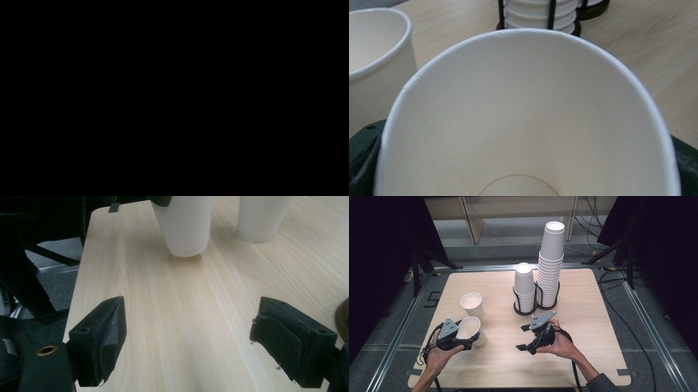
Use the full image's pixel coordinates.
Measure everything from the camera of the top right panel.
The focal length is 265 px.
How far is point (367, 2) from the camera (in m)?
1.789
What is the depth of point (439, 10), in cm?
40.9
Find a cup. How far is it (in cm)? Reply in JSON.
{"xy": [521, 149], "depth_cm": 12.5}
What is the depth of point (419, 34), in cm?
36.5
